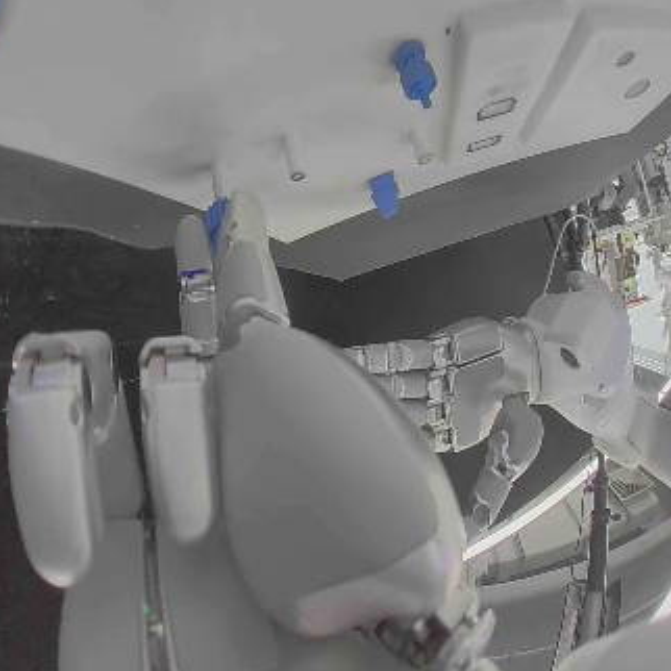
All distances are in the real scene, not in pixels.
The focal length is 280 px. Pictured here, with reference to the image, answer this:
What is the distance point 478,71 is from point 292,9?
96 mm

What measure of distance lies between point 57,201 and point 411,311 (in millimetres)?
911

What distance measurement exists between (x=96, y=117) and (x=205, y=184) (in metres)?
0.080

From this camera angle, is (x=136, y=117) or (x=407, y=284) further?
(x=407, y=284)

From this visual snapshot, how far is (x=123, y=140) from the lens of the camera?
0.089 metres

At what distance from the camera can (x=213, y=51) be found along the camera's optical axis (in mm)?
71

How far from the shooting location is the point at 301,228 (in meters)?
0.283

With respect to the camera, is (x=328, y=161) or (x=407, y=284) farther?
(x=407, y=284)

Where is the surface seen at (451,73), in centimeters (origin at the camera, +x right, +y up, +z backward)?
(6.2, 10.3, -11.2)

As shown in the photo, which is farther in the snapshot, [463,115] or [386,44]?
[463,115]

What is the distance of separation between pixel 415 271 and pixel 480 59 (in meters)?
0.827

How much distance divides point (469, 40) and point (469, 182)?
8.01 inches

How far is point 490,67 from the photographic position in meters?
0.104

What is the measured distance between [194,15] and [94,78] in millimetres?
40

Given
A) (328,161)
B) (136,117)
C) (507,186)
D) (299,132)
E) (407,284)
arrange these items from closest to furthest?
(136,117), (299,132), (328,161), (507,186), (407,284)

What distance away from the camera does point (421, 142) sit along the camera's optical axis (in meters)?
0.164

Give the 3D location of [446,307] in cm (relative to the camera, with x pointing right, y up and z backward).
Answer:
(36.7, 7.0, -89.5)

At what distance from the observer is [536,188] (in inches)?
13.31

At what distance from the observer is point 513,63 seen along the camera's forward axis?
0.101 metres

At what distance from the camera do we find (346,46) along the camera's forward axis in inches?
3.41

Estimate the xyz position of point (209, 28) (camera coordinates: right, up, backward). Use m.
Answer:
(-0.038, 0.078, -0.062)

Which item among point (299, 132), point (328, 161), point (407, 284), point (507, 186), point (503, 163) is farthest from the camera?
point (407, 284)

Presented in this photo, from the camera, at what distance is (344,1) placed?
0.067 meters
